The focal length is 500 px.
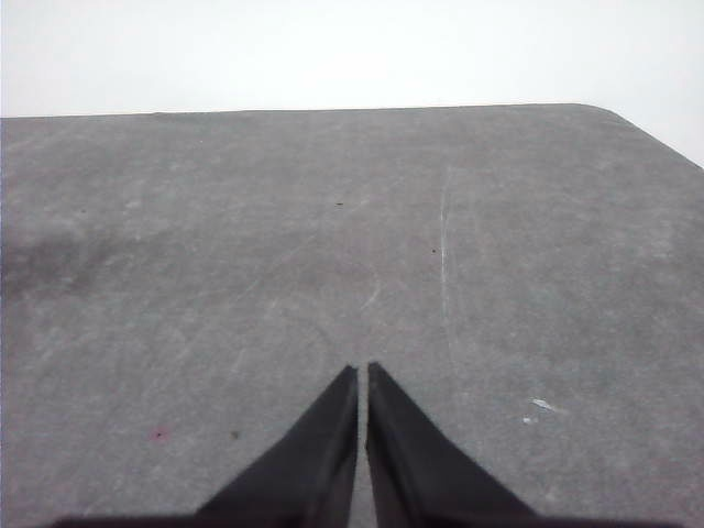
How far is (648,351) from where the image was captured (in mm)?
296

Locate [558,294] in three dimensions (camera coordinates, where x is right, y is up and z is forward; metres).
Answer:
(0.135, -0.022, 0.343)

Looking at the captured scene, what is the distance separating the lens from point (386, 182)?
49.9 cm

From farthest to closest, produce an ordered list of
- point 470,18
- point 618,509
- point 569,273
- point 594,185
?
point 470,18
point 594,185
point 569,273
point 618,509

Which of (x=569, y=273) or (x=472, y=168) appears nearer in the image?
(x=569, y=273)

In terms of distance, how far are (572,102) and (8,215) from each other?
2.294ft

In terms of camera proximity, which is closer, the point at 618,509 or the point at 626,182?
the point at 618,509

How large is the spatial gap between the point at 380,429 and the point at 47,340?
287 mm

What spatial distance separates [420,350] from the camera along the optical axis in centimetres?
29.6

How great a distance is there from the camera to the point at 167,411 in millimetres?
259

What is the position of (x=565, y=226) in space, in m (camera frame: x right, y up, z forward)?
(0.173, 0.031, 0.422)

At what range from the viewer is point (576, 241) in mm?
401

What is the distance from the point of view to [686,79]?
0.702m

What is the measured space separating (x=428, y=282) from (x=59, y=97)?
614 millimetres

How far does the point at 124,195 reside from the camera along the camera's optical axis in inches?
18.71

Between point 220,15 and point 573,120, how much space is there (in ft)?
1.568

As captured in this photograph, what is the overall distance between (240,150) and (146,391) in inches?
14.36

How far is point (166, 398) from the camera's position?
266mm

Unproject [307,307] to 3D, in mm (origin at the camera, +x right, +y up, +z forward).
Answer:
(-36, -30, 331)

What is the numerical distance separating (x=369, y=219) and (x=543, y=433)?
238 millimetres

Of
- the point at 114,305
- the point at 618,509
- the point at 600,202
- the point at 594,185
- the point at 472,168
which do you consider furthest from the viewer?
the point at 472,168

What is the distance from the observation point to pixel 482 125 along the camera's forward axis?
2.117 ft

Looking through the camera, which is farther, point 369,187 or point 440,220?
point 369,187
